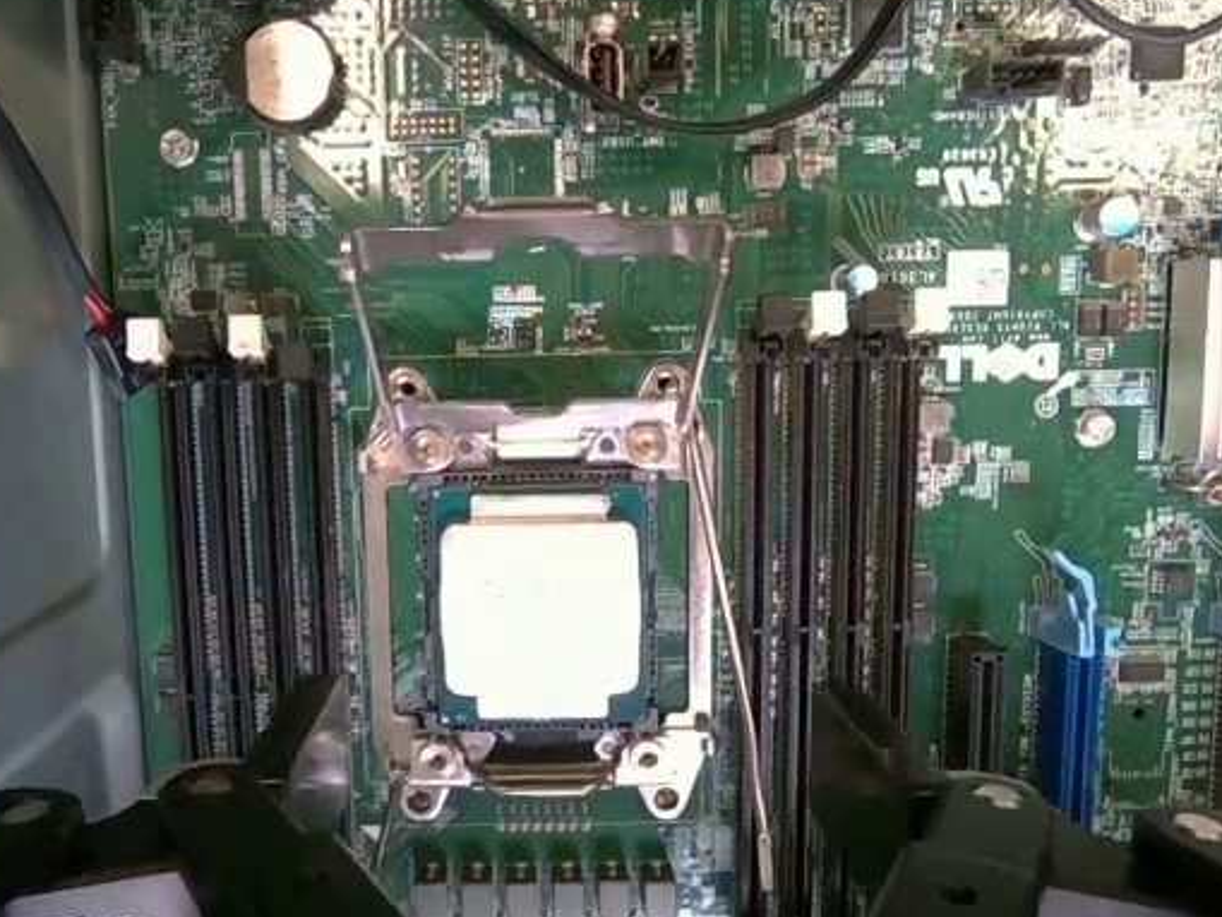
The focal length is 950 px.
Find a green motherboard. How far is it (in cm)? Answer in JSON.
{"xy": [961, 190], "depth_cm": 19.7}
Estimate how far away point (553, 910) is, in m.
0.213
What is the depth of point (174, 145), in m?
0.199
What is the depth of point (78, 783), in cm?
19.1
